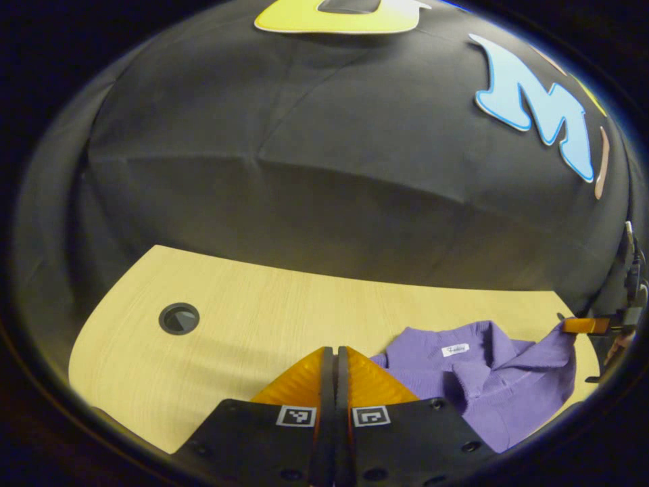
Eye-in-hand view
What's the distance from my viewpoint to the wooden worktop at [253, 338]? Answer: 21.8 cm
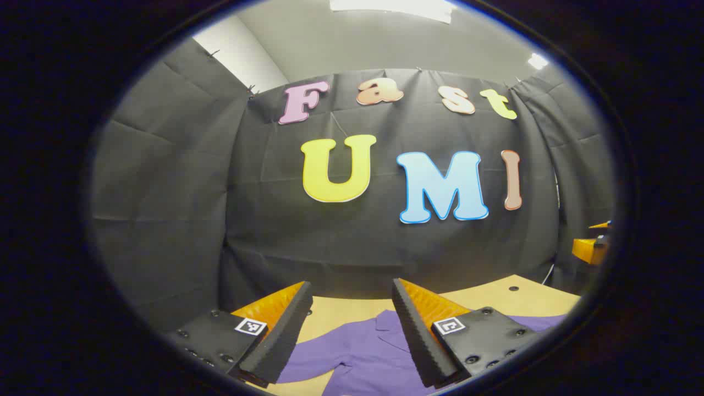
What's the distance from my viewpoint to pixel [381, 269]? Answer: 66.4 cm
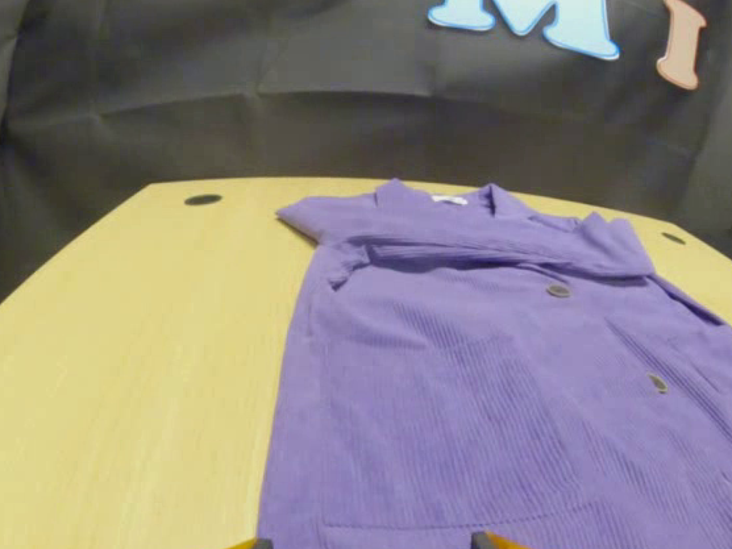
What's the distance from my viewpoint to the wooden table at [96, 398]? Answer: 22.3 cm
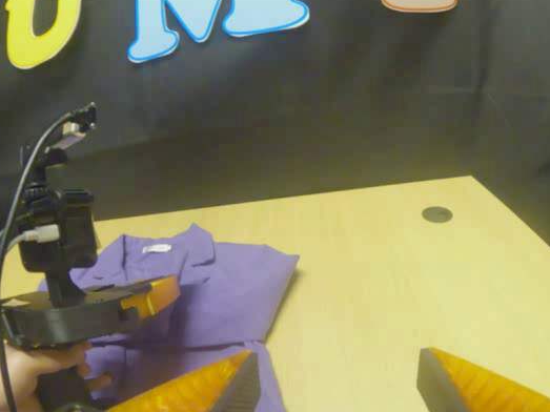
What's the distance from my viewpoint to pixel [111, 136]? Answer: 64.1 cm
